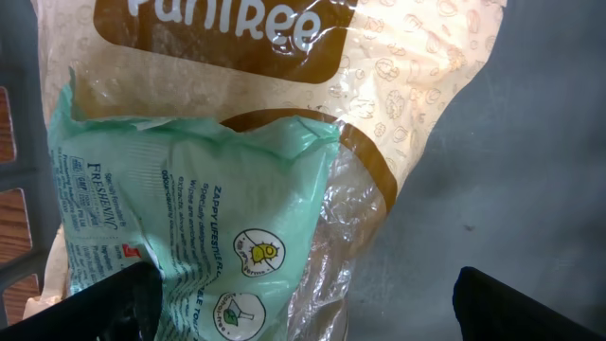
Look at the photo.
What is the lateral distance, with direction, from the gripper tips to the green packet (inches)? Roughly is fine. Answer: 1 inch to the left
